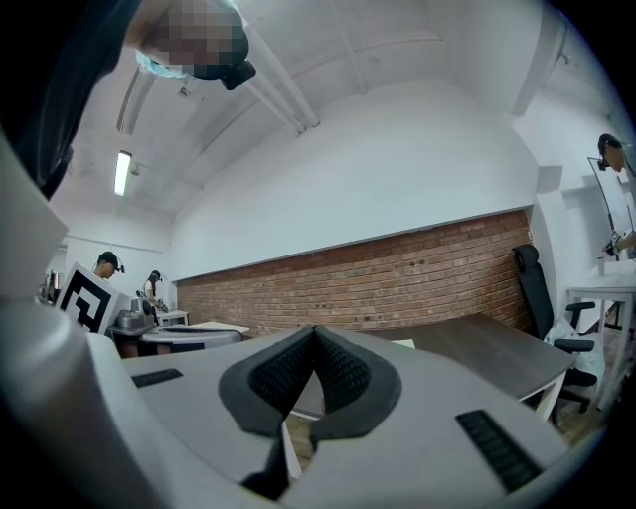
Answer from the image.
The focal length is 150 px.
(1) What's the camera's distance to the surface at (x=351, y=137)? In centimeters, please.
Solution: about 118.3 cm
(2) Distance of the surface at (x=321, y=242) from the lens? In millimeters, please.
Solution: about 1162 mm
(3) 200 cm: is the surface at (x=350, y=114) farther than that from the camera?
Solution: no
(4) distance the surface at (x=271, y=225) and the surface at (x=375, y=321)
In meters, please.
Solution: about 1.238 m
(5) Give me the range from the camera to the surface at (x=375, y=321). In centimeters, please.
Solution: about 102.0 cm
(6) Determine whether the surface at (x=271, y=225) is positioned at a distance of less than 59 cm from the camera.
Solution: no
